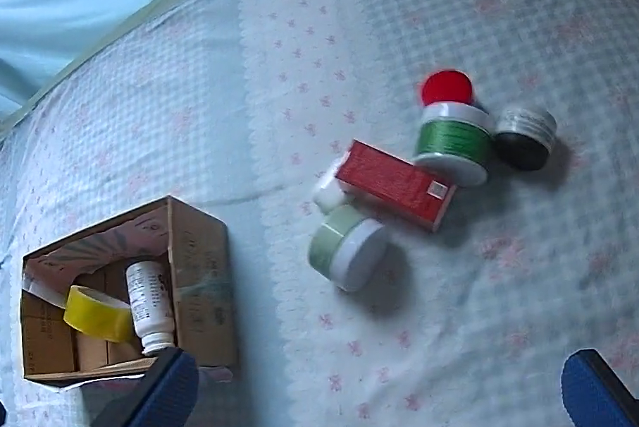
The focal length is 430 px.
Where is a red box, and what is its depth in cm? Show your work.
Location: (374, 173)
Edges: (345, 159), (446, 209)
Apparent size = √((446 - 345)² + (209 - 159)²) = 113 px
Physical size ≈ 10.3 cm
Depth = focal length × physical size / apparent size = 430 × 10.3 / 113 = 39.2 cm
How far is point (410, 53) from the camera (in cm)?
46.6
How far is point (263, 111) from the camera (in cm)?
50.6
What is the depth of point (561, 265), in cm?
35.9
